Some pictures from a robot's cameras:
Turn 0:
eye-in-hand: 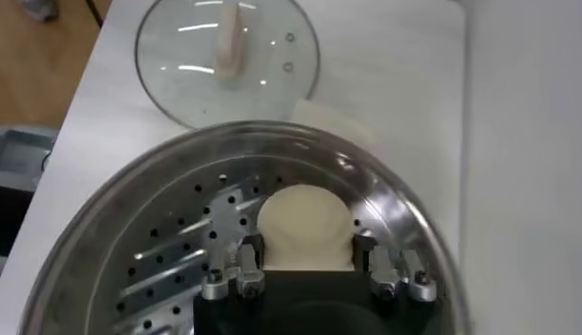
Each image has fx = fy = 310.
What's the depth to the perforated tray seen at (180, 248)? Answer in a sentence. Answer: In camera coordinates, the perforated tray seen at (180, 248) has a depth of 27.8 centimeters.
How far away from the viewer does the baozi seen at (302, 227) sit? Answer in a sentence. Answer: The estimated depth of the baozi seen at (302, 227) from the camera is 21.8 centimeters.
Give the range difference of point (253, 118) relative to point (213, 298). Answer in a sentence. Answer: Relative to point (213, 298), point (253, 118) is further back by 32.6 centimeters.
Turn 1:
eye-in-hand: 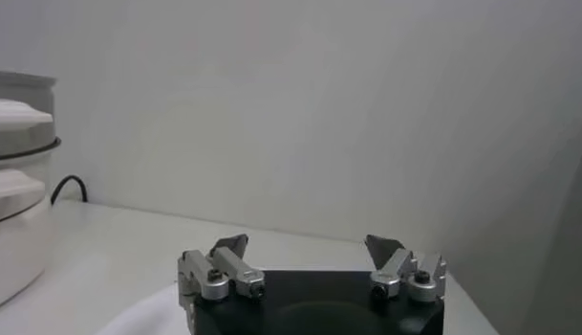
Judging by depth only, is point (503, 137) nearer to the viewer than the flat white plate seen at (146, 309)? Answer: No
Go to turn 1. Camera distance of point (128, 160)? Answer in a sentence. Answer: The depth at point (128, 160) is 56.8 centimeters.
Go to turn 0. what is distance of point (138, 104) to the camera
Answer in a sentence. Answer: Point (138, 104) is at a depth of 45.7 centimeters.
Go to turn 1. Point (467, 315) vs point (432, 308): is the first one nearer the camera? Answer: No
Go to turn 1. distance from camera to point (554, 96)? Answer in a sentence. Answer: The distance between the camera and point (554, 96) comes out to 48.7 centimeters.
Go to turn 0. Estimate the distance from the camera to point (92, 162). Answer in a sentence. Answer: Point (92, 162) is at a depth of 43.0 centimeters.
